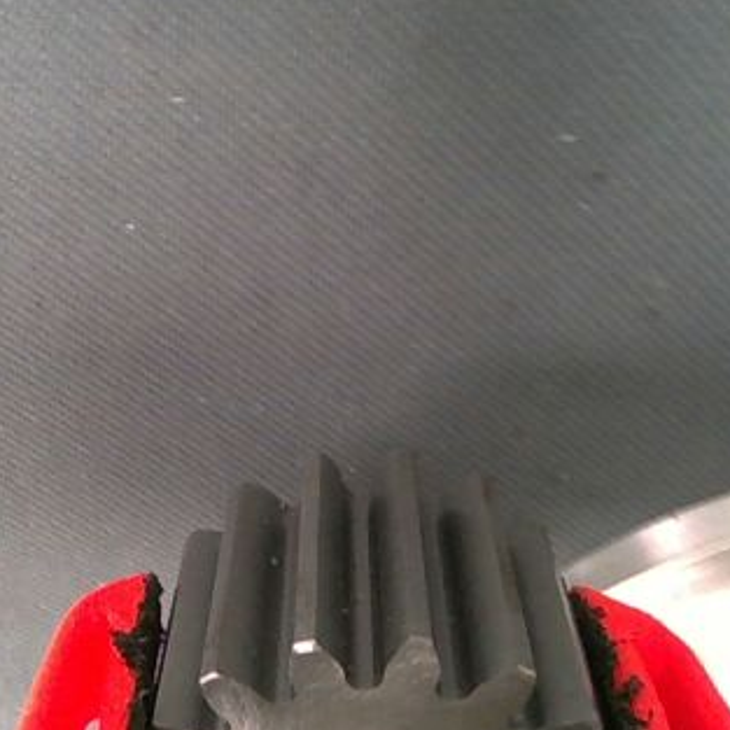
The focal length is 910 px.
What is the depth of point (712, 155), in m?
0.09
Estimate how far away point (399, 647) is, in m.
0.07
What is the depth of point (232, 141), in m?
0.10
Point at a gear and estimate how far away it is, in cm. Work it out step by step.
Pixel: (378, 712)
Endpoints: (159, 695), (588, 683)
Size in pixels = √((588 − 159)² + (695 − 683)²) = 429 px
Real size ≈ 3.7 cm
Distance = focal length × real size ÷ size in pixels = 910 × 3.7 ÷ 429 = 7.8 cm
